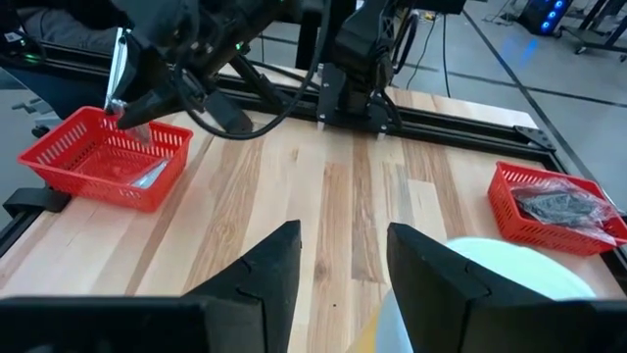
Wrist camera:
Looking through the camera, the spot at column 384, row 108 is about 57cm away.
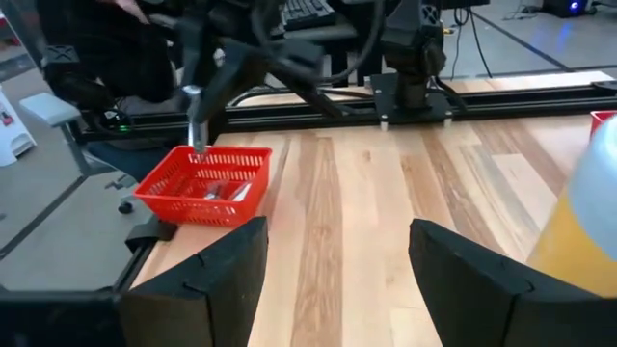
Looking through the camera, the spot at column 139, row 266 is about 36cm away.
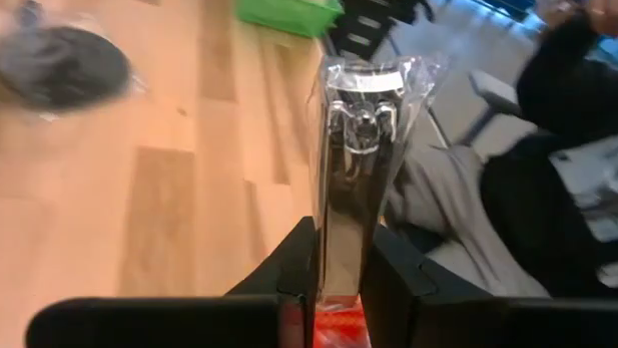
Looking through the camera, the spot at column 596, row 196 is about 59cm away.
